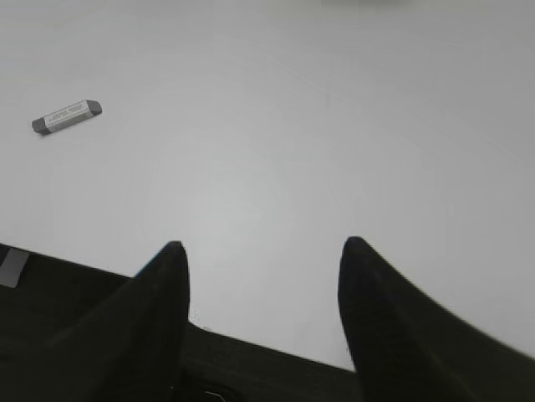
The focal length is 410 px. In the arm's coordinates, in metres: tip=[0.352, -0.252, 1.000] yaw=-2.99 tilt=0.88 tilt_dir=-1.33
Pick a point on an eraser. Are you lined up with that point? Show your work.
Eraser: at (68, 115)
Spot straight below the gripper: (291, 341)
Offset right in the image ≈ -0.215 m
Offset up in the image ≈ 0.217 m
Image right, in the arm's axes = (cos(yaw), sin(yaw)) = (cos(-2.99), sin(-2.99)) = (-0.989, -0.151)
Image up, in the arm's axes = (-sin(yaw), cos(yaw)) = (0.151, -0.989)
Move = offset right × image right + offset up × image up = -0.215 × (-0.989, -0.151) + 0.217 × (0.151, -0.989) = (0.245, -0.182) m
New position = tip + move = (0.352, -0.252) + (0.245, -0.182) = (0.597, -0.434) m
Distance to move = √(0.245² + (-0.182)²) = 0.305 m
Lined up (within 0.02 m)? 0.305 ≥ 0.02, so no
